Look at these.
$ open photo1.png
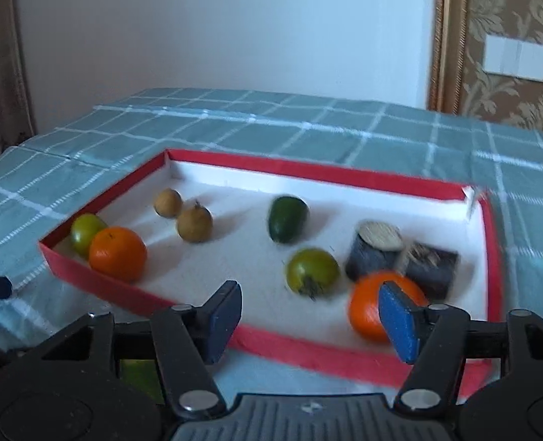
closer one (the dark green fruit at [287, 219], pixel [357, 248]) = Pixel [357, 248]
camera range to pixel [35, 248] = 309 millimeters
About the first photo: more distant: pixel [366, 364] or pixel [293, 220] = Pixel [293, 220]
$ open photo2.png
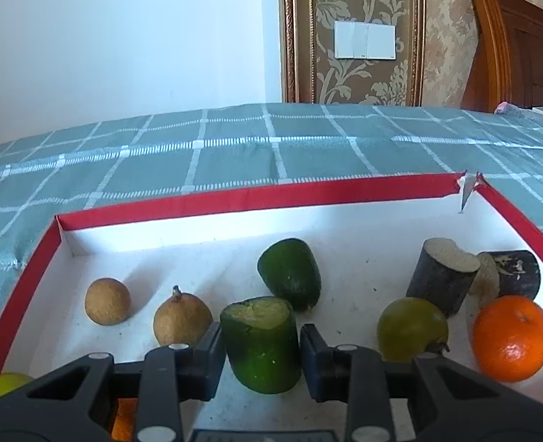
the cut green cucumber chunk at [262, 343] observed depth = 134 millimeters
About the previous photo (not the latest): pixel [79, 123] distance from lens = 634 millimeters
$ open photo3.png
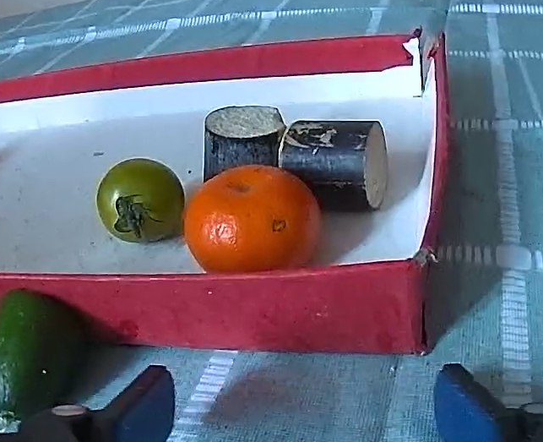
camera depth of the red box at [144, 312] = 188 millimeters
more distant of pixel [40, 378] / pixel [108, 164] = Pixel [108, 164]
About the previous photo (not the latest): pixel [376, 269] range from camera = 222 millimeters
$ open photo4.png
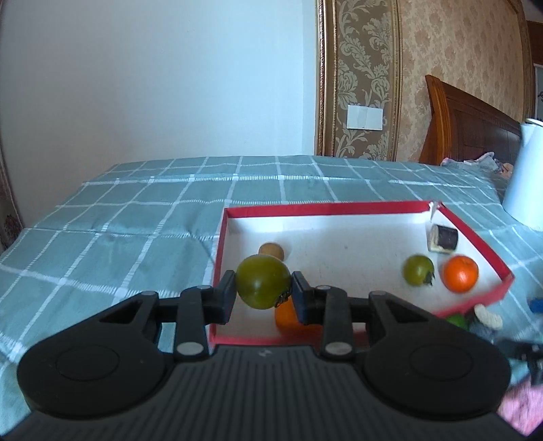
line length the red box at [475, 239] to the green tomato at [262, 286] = 300 millimeters
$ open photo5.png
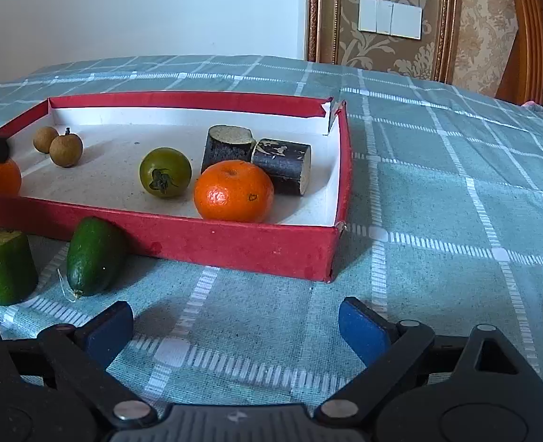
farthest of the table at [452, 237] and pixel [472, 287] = The table at [452, 237]
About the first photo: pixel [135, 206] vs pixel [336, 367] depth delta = 171 millimeters
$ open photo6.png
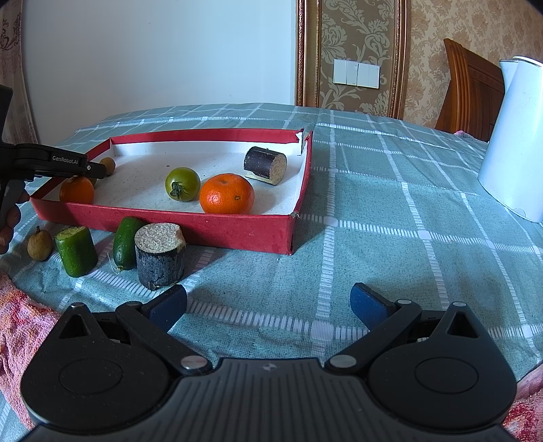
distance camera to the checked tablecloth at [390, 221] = 220 millimeters
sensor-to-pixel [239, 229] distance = 174 millimeters
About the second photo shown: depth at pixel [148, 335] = 179 millimeters
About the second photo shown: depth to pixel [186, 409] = 143 millimeters
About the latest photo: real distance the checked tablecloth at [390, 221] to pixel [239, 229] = 142 millimeters
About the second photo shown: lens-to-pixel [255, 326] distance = 135 millimeters
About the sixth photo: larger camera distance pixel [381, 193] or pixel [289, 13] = Pixel [289, 13]
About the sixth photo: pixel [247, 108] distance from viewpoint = 574 millimeters
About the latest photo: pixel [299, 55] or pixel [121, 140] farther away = Pixel [299, 55]
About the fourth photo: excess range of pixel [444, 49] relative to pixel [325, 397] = 823 millimeters
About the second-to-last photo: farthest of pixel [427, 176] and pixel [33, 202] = Pixel [427, 176]
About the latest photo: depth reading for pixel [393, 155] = 353 millimeters
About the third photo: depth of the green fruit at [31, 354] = 177 millimeters
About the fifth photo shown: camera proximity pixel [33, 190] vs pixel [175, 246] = Pixel [175, 246]
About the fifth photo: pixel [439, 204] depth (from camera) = 247 millimeters
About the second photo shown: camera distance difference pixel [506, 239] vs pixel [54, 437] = 177 millimeters
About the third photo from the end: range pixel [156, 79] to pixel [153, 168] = 355 millimeters
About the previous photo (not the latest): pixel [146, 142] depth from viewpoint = 299 millimeters
